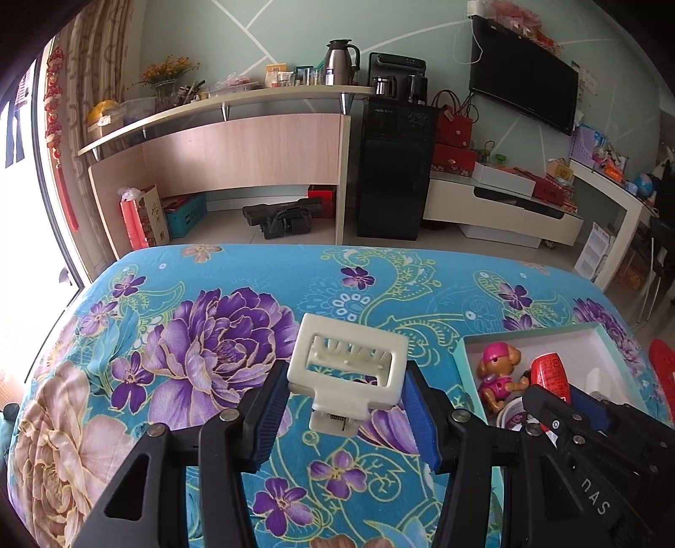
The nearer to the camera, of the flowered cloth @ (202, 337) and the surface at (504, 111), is the flowered cloth @ (202, 337).
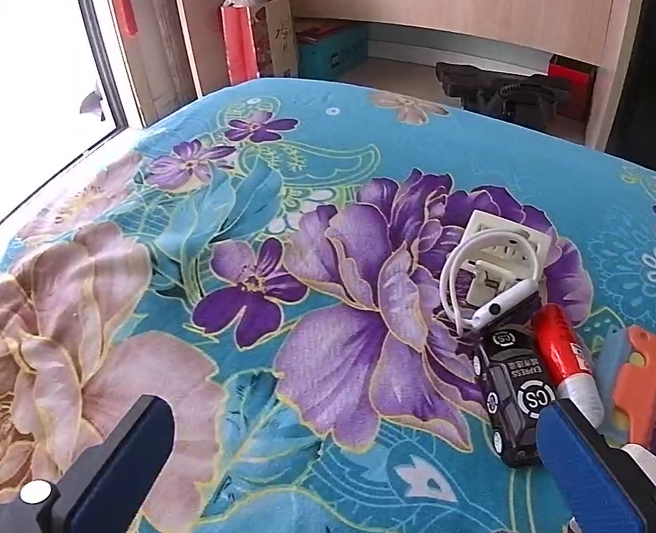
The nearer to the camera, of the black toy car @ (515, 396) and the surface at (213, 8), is the black toy car @ (515, 396).
